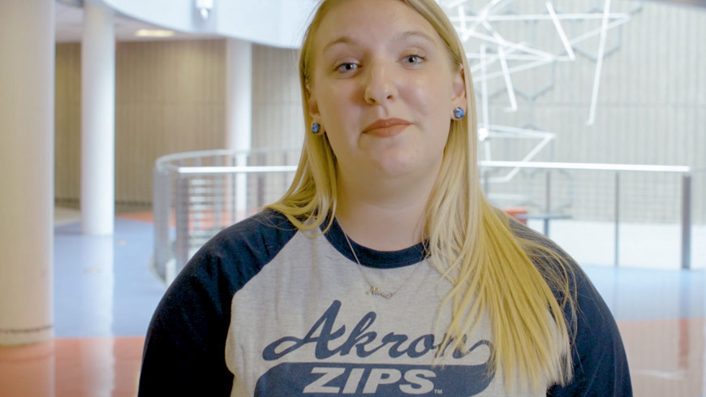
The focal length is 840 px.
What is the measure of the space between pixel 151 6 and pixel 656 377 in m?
7.15

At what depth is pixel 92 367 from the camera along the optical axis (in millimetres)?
4168

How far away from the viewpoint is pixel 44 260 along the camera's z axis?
4659mm

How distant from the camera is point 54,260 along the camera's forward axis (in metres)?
7.56

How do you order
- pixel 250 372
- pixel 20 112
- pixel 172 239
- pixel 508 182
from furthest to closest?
pixel 508 182, pixel 172 239, pixel 20 112, pixel 250 372

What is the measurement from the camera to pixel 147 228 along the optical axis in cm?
1030

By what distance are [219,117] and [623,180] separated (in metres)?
6.44

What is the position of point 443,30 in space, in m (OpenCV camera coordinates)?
(0.14, -0.26, 1.28)

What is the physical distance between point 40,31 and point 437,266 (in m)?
3.95

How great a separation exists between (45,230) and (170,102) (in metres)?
9.65

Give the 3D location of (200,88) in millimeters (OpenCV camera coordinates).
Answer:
(-2502, -1795, 13894)

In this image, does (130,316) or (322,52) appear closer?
(322,52)

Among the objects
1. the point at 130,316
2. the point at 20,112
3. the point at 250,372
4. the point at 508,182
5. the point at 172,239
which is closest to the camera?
the point at 250,372

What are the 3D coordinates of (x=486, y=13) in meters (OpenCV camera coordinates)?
(1.97, -2.73, 12.35)

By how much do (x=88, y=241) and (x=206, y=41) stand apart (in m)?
5.72

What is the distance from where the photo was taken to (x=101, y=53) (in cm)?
951

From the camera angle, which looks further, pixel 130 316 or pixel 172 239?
pixel 172 239

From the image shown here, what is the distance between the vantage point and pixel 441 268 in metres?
1.24

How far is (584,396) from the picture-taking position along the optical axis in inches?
50.5

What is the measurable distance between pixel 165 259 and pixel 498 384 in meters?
5.92

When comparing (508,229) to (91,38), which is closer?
(508,229)

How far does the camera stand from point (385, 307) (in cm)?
121

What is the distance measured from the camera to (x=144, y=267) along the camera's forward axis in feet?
24.0
